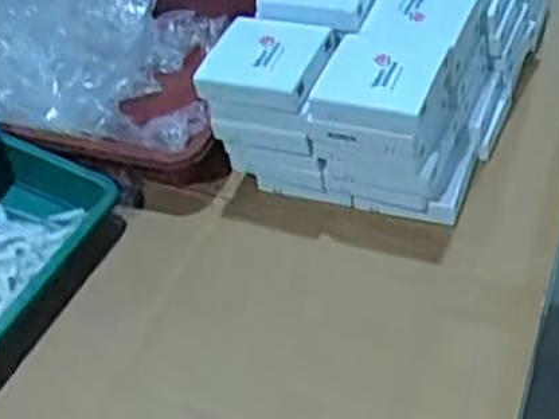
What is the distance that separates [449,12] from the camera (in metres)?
0.682

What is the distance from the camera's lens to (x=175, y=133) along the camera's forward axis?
0.785 metres

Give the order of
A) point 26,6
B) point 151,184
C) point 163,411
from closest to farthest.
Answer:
1. point 163,411
2. point 151,184
3. point 26,6

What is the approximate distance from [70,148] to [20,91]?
0.257 ft

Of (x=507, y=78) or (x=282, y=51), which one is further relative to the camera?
(x=507, y=78)

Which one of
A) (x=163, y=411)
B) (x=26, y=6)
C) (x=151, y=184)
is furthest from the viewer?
(x=26, y=6)

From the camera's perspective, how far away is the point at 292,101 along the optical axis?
642mm

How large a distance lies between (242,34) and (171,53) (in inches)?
8.03

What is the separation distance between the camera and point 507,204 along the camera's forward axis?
69.8cm

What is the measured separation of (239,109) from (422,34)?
0.154 meters

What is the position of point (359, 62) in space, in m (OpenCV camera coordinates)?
(0.061, -0.112, 0.646)

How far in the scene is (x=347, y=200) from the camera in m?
0.709

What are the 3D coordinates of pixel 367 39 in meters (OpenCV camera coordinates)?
(0.069, -0.133, 0.664)

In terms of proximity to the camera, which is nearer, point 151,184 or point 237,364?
point 237,364

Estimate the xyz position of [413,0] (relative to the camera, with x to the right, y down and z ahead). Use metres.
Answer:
(0.110, -0.171, 0.691)

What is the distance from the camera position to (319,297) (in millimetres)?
658

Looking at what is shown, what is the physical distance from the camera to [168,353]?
64.7 cm

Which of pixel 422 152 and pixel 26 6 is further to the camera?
pixel 26 6

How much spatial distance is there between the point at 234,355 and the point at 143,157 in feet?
0.636

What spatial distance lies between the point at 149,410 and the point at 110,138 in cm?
25.7

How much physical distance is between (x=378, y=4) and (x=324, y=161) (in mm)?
134

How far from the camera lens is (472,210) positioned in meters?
0.685

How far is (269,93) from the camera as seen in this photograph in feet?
2.113
